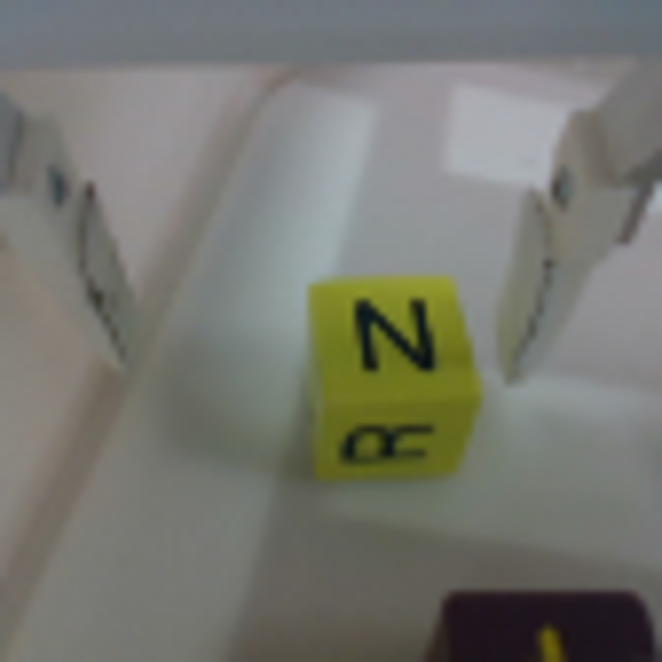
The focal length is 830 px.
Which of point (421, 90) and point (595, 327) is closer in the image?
point (595, 327)

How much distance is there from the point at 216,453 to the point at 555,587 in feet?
0.271

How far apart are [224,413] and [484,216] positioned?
10.7cm

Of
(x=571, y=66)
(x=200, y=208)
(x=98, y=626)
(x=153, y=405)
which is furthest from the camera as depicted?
(x=571, y=66)

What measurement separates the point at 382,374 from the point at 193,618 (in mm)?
64

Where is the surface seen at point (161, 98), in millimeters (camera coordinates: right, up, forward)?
(-61, 80, 285)

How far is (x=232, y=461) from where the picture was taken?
19.8 cm

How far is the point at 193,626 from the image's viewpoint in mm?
172

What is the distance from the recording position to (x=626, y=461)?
8.06 inches

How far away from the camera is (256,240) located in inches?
9.69

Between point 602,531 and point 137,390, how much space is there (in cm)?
11.7

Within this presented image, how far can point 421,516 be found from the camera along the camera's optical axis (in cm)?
19.1

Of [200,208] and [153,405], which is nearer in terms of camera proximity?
[153,405]

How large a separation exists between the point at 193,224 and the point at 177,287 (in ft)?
0.084

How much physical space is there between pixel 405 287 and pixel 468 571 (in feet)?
0.210

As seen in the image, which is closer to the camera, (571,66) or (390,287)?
(390,287)

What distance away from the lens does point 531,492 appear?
0.197m

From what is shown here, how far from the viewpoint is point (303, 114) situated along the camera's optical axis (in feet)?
0.941

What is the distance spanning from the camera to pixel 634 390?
219mm

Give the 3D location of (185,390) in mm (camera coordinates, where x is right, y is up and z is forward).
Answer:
(-39, -15, 210)

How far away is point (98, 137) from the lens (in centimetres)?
26.9

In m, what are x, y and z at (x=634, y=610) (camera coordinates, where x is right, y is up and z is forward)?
(0.050, -0.047, 0.141)

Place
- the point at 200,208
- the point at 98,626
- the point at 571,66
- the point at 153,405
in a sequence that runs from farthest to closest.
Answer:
the point at 571,66, the point at 200,208, the point at 153,405, the point at 98,626
